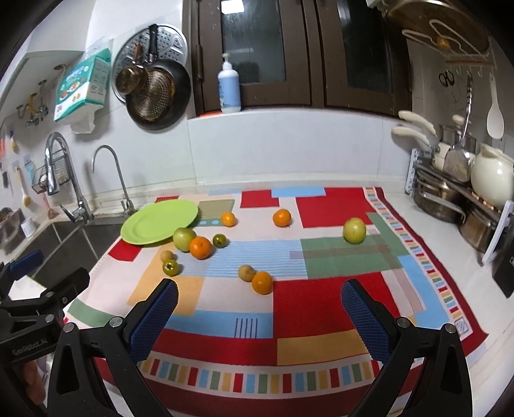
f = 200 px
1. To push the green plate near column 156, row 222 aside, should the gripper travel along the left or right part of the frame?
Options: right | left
left
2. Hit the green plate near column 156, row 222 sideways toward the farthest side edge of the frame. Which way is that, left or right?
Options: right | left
right
